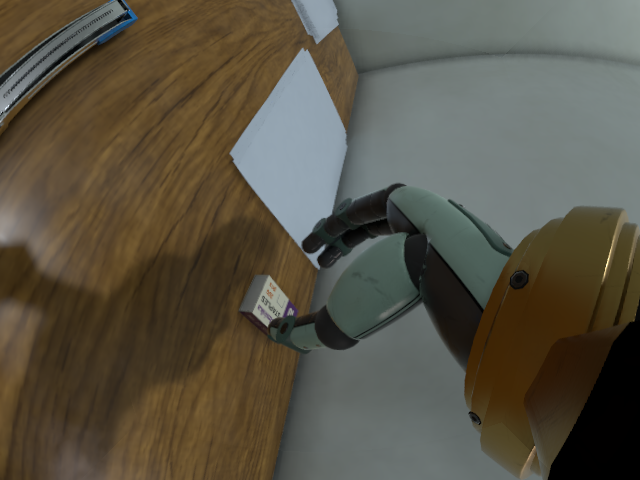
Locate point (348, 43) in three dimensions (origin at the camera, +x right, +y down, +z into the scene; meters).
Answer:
(0.064, -0.439, 0.490)

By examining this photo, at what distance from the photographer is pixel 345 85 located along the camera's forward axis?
1.423ft

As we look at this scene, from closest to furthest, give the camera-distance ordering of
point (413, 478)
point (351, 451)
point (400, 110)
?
point (413, 478) < point (351, 451) < point (400, 110)

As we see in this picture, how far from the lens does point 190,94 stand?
0.139 meters

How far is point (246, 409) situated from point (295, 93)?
296 millimetres

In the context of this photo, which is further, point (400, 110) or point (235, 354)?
point (400, 110)

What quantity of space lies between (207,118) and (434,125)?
324 millimetres

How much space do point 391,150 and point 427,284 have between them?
326mm

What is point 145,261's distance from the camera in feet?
0.373

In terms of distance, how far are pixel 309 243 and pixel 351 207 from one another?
0.038m

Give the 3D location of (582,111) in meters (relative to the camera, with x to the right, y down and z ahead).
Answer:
(0.415, -0.203, 0.245)

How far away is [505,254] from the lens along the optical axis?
57 mm

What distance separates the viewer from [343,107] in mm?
410

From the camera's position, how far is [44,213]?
67 millimetres

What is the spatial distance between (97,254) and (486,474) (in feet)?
0.930

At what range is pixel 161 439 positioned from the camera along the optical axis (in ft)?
0.328

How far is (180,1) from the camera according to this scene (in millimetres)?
116

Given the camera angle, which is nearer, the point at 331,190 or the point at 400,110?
the point at 331,190

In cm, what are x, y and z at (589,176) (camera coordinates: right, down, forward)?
(32.3, -7.6, 20.1)

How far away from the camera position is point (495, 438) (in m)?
0.031

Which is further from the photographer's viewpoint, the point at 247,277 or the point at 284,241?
the point at 284,241

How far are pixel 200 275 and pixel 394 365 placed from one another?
0.553 ft

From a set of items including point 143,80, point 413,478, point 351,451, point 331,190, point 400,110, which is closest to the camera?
point 143,80
